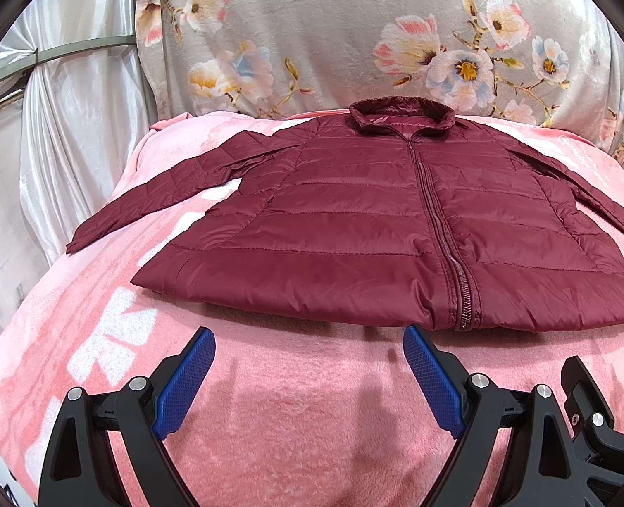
**depth from camera for the spot at pixel (x=494, y=347)
Answer in cm. Just the number.**
12.5

**The spot at pixel (x=316, y=480) and the spot at pixel (x=351, y=143): which one is nearer to the camera?**
spot at pixel (x=316, y=480)

**In terms of distance to the camera, which is greater: the spot at pixel (x=212, y=122) or the spot at pixel (x=137, y=387)?**
spot at pixel (x=212, y=122)

**Give me the depth of the spot at pixel (x=281, y=332). Answer in cm. Just the number.**
16.4

**How far does the camera sit from the spot at pixel (x=151, y=356) in cm? Just the number.**
15.5

**Measure the spot at pixel (x=151, y=356) to the spot at pixel (x=494, y=347), straight line. Answer in cm. Just the number.**
24.2

